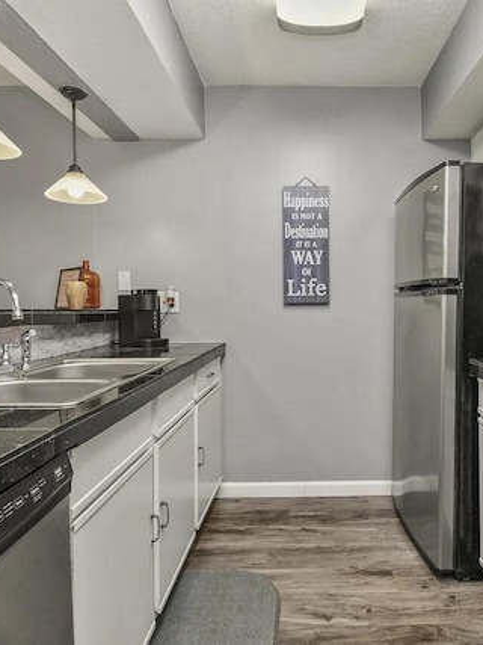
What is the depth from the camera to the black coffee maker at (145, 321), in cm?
269.7
